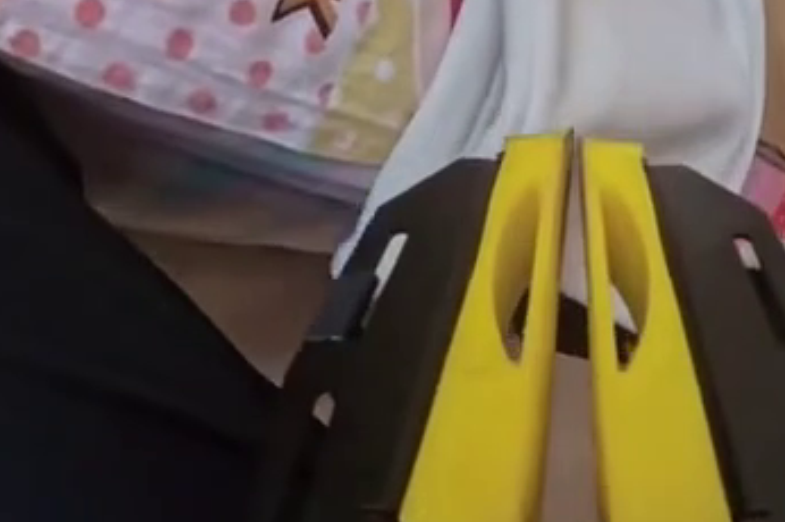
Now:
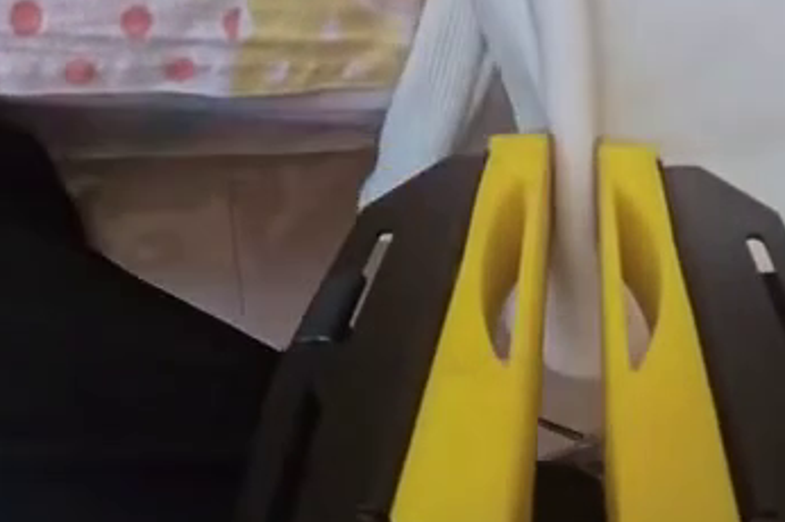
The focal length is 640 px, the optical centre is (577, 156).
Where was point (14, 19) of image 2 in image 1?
[170, 42]
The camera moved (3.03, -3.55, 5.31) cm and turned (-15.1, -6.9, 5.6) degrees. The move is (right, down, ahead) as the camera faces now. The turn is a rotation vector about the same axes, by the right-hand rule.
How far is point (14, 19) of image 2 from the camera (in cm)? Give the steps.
Match in image 1: (170, 42)
Lens distortion: too large to triangulate
Depth ≈ 12.1 cm
